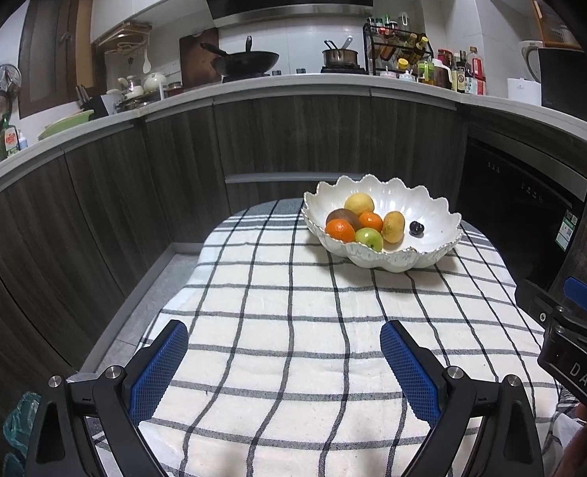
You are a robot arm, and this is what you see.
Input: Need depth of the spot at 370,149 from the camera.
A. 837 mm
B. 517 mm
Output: A. 837 mm
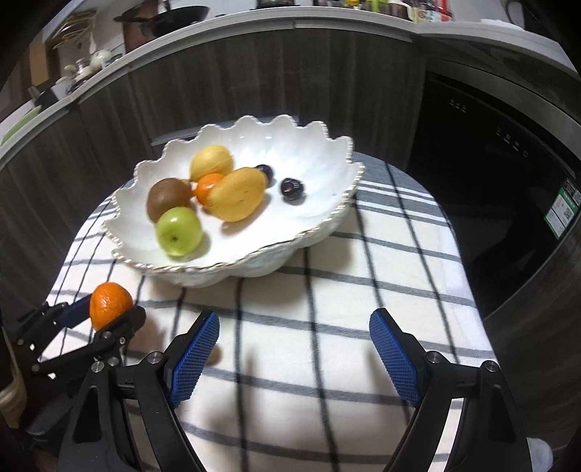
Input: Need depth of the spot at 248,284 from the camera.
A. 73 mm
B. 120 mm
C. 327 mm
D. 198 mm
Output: D. 198 mm
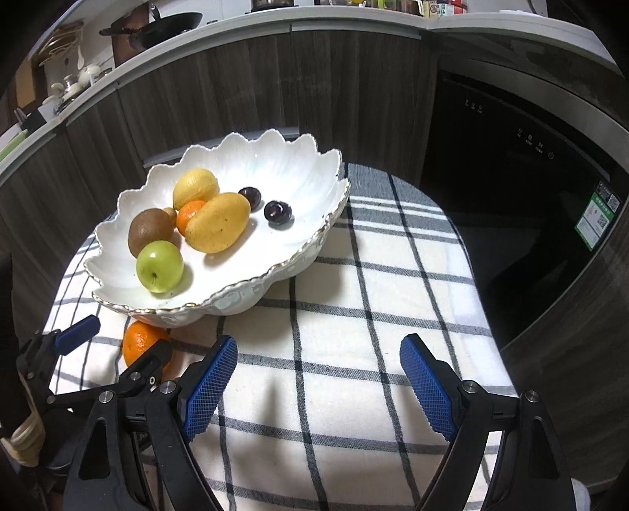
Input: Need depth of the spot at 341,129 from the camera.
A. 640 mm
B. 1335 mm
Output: A. 640 mm
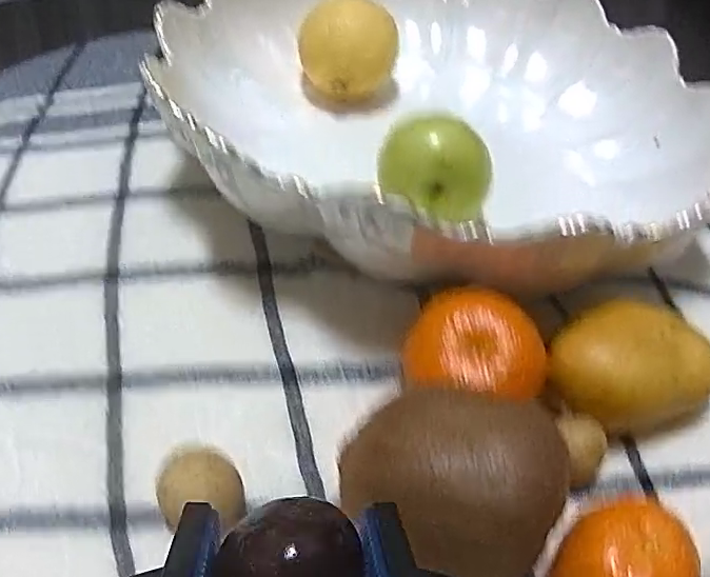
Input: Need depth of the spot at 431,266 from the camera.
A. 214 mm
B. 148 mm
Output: A. 214 mm
